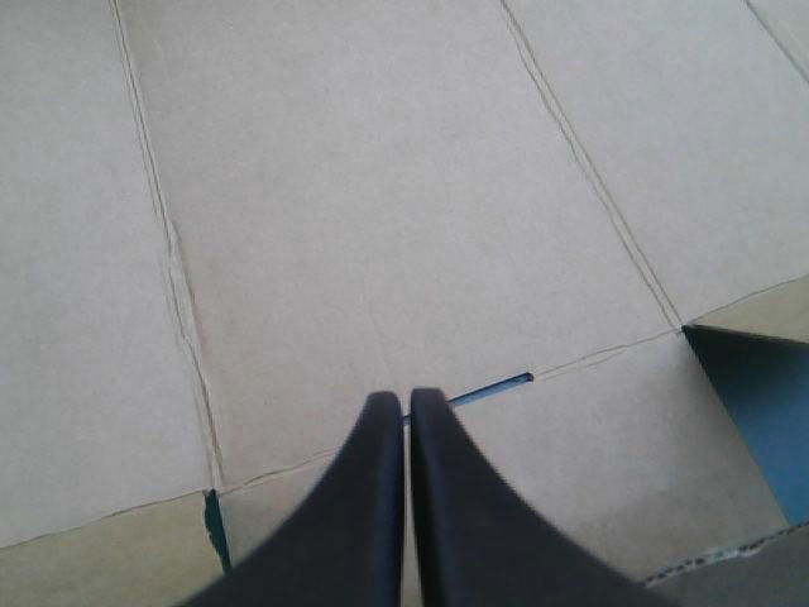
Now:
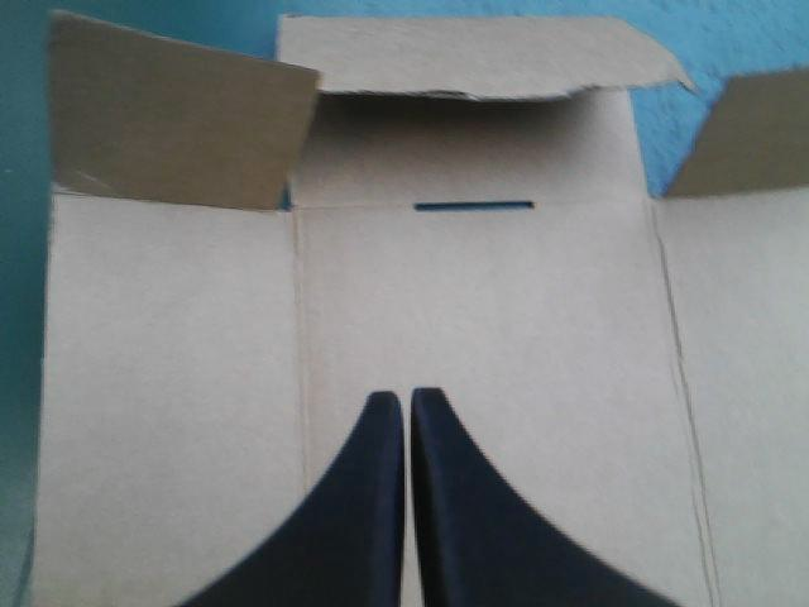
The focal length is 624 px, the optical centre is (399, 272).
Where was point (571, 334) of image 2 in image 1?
out of view
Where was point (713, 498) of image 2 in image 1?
[540, 64]
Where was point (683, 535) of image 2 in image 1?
[518, 98]
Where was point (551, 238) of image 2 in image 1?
out of view
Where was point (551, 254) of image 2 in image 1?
out of view
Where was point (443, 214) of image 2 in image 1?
out of view
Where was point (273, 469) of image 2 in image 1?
[108, 142]
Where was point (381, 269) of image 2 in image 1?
out of view
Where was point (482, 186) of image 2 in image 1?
out of view
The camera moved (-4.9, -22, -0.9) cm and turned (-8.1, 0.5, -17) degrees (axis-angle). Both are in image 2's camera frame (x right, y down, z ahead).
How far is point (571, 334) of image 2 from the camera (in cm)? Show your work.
Same point in image 1: out of view, so can't triangulate
Depth by eye ≈ 30.4 cm
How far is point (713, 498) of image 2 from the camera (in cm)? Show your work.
Same point in image 1: (540, 64)
Lens distortion: small
With the camera's turn undone = (540, 64) rotated by (8.1, -0.5, 17) degrees = (613, 16)
Parallax in y = 16 − 498 = -482 px
Pixels from centre = 16 − 272 = -256 px
Depth = (focal length × move down − pixels from centre × move ahead) ÷ parallax = (624 × (-22) − (-256) × (-0.9)) ÷ (-482) = (-13728 − 230.4) ÷ (-482) = -13958.4 ÷ (-482) = 29.0 cm
